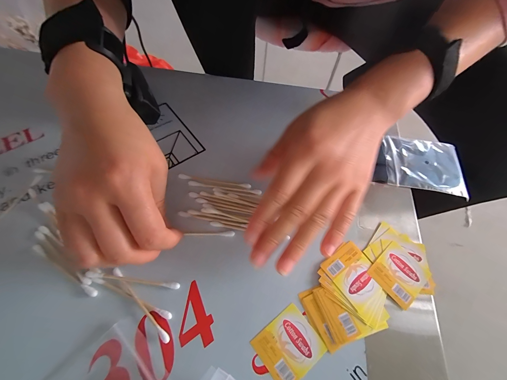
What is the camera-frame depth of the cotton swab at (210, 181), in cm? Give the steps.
Edges: (178, 177), (251, 187)
Actual span parallel to the image plane: about 7.3 cm
Span in the image = sqrt((251 - 178)^2 + (187 - 177)^2) = 74 px
Focal length: about 230 px
Depth = focal length * actual span / span in the image = 230 * 7.3 / 74 = 22.7 cm
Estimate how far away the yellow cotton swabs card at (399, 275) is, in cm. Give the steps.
Edges: (378, 256), (420, 293)
Actual span parallel to the image plane: about 4.8 cm
Span in the image = sqrt((420 - 378)^2 + (293 - 256)^2) = 56 px
Depth = focal length * actual span / span in the image = 230 * 4.8 / 56 = 19.7 cm
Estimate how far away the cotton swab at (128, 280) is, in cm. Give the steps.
Edges: (87, 275), (179, 286)
Actual span parallel to the image plane: about 7.3 cm
Span in the image = sqrt((179 - 87)^2 + (286 - 275)^2) = 93 px
Depth = focal length * actual span / span in the image = 230 * 7.3 / 93 = 18.1 cm
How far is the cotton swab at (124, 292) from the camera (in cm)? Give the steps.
Edges: (103, 276), (172, 315)
Actual span parallel to the image plane: about 6.0 cm
Span in the image = sqrt((172 - 103)^2 + (315 - 276)^2) = 79 px
Depth = focal length * actual span / span in the image = 230 * 6.0 / 79 = 17.5 cm
